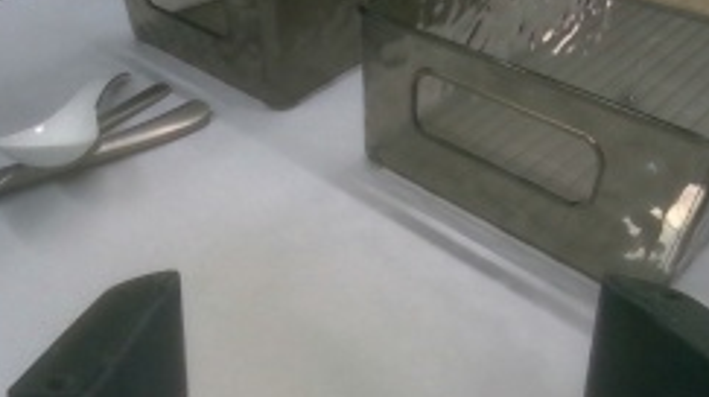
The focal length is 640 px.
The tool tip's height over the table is 4.1 in.
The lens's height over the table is 7.5 in.
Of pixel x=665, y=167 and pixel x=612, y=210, pixel x=665, y=167 is higher.
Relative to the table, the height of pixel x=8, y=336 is 0.0 in.
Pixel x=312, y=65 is 0.7 in above the table.
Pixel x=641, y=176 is 2.2 in above the table.
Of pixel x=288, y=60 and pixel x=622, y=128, pixel x=622, y=128 is higher.
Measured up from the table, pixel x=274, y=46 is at 1.4 in.
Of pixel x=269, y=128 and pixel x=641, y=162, pixel x=269, y=128 is lower.
